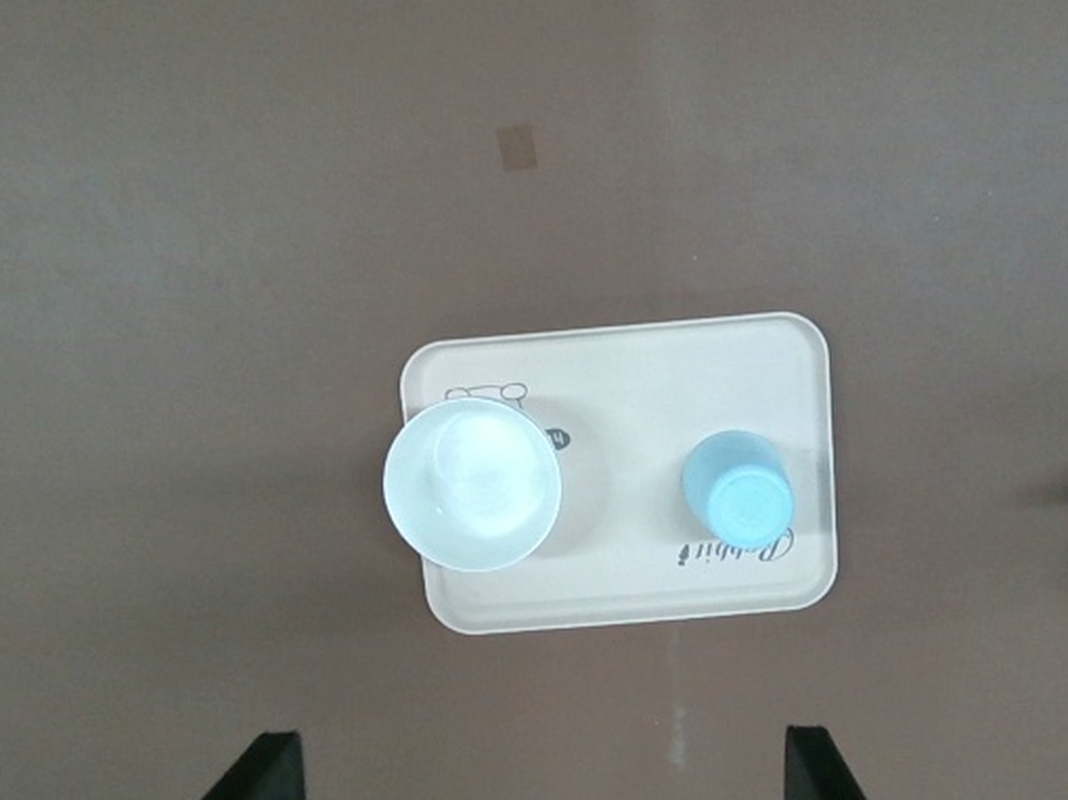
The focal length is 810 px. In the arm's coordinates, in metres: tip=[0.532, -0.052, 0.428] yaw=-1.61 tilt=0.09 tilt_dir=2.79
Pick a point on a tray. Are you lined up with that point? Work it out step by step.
Tray: pixel (623, 396)
Going straight down, the gripper lands at: (602, 416)
Offset right in the image ≈ 0.014 m
Offset up in the image ≈ 0.014 m
Image right, in the arm's axes = (cos(yaw), sin(yaw)) = (cos(-1.61), sin(-1.61)) = (-0.039, -0.999)
Image up, in the arm's axes = (-sin(yaw), cos(yaw)) = (0.999, -0.039)
Move = offset right × image right + offset up × image up = 0.014 × (-0.039, -0.999) + 0.014 × (0.999, -0.039) = (0.013, -0.015) m
Goal = tip + move = (0.532, -0.052) + (0.013, -0.015) = (0.545, -0.067) m
Length of the move = √(0.013² + (-0.015)²) = 0.01985 m
Lined up (within 0.02 m)? 0.01985 < 0.02, so yes
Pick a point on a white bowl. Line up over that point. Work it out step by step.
White bowl: pixel (474, 470)
Going straight down, the gripper lands at: (602, 416)
Offset right in the image ≈ -0.092 m
Offset up in the image ≈ -0.035 m
Image right, in the arm's axes = (cos(yaw), sin(yaw)) = (cos(-1.61), sin(-1.61)) = (-0.039, -0.999)
Image up, in the arm's axes = (-sin(yaw), cos(yaw)) = (0.999, -0.039)
Move = offset right × image right + offset up × image up = -0.092 × (-0.039, -0.999) + (-0.035) × (0.999, -0.039) = (-0.031, 0.093) m
Goal = tip + move = (0.532, -0.052) + (-0.031, 0.093) = (0.501, 0.041) m
Length of the move = √((-0.031)² + 0.093²) = 0.098 m
Lined up already (within 0.02 m)? 0.098 ≥ 0.02, so no
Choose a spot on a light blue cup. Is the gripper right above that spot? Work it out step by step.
Light blue cup: pixel (733, 480)
Going straight down, the gripper lands at: (602, 416)
Offset right in the image ≈ 0.083 m
Offset up in the image ≈ -0.028 m
Image right, in the arm's axes = (cos(yaw), sin(yaw)) = (cos(-1.61), sin(-1.61)) = (-0.039, -0.999)
Image up, in the arm's axes = (-sin(yaw), cos(yaw)) = (0.999, -0.039)
Move = offset right × image right + offset up × image up = 0.083 × (-0.039, -0.999) + (-0.028) × (0.999, -0.039) = (-0.031, -0.082) m
Goal = tip + move = (0.532, -0.052) + (-0.031, -0.082) = (0.501, -0.134) m
Length of the move = √((-0.031)² + (-0.082)²) = 0.088 m
Lined up (within 0.02 m)? 0.088 ≥ 0.02, so no
